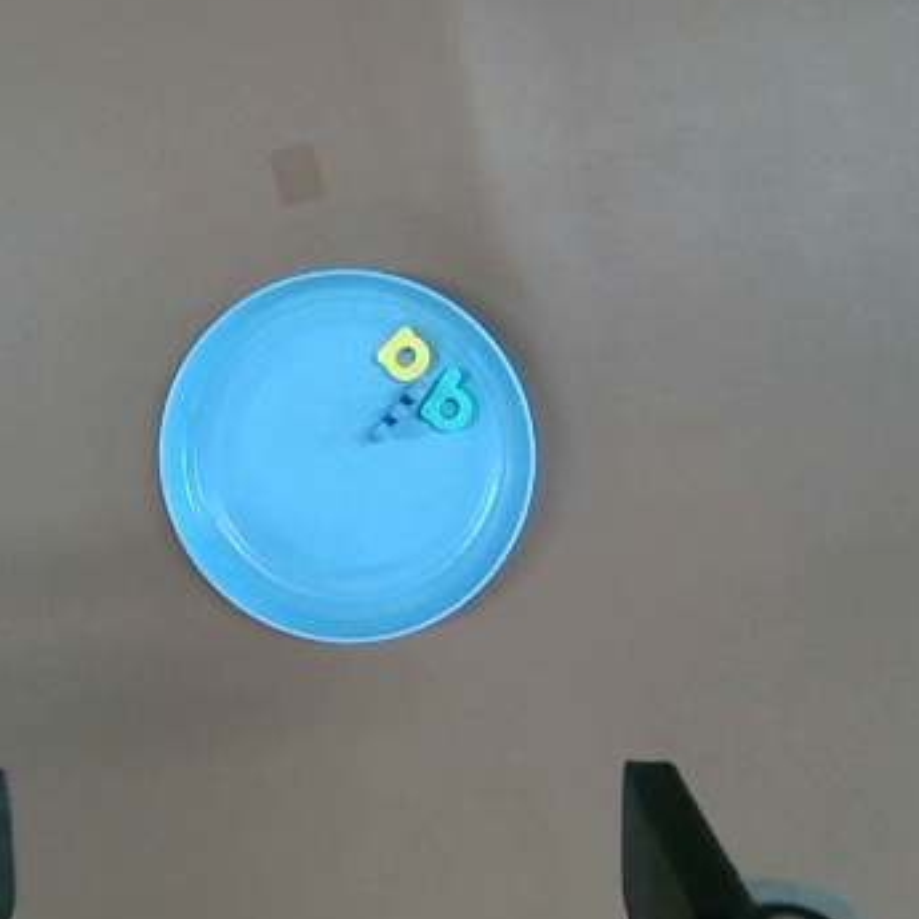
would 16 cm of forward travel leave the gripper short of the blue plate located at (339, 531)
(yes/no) yes
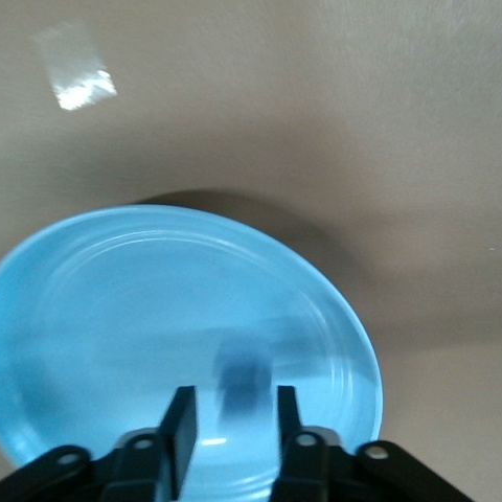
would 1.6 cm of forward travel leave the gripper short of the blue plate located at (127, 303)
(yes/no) yes
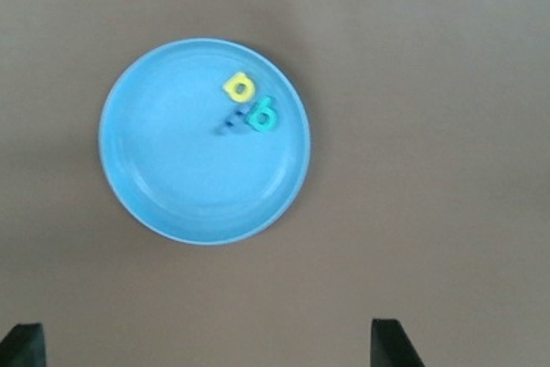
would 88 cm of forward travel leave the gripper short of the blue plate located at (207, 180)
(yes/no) no
